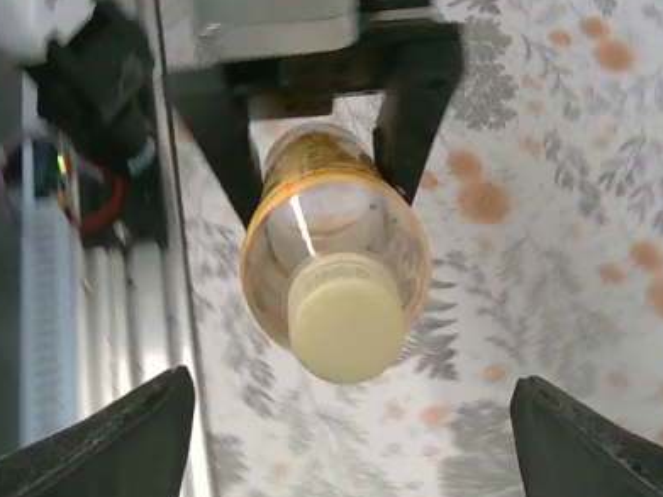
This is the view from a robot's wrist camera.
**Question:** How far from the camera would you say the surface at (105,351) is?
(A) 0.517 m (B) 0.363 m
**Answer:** (A)

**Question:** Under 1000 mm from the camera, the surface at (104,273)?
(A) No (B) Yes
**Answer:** (B)

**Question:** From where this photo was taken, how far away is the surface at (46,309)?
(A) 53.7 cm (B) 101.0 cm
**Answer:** (A)

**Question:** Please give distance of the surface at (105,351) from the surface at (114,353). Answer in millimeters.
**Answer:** 7 mm

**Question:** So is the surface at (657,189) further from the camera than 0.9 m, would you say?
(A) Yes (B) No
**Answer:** (B)

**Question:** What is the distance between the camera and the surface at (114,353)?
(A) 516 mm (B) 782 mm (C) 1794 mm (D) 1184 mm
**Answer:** (A)

